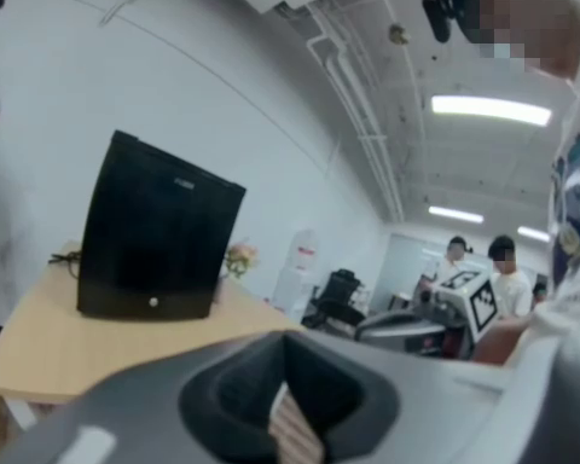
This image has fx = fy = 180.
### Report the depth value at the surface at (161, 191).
roughly 39.6 centimeters

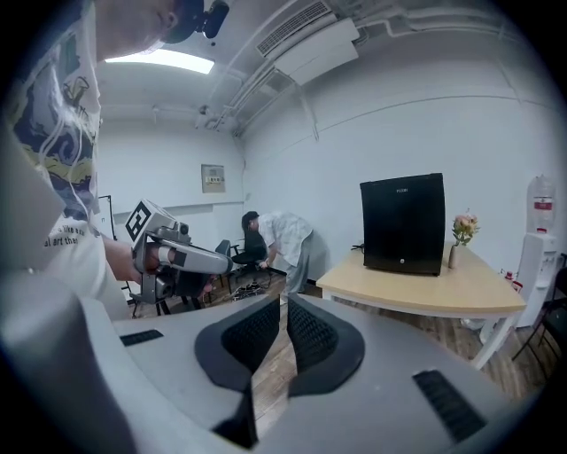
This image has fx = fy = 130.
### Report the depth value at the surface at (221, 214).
roughly 247.3 centimeters

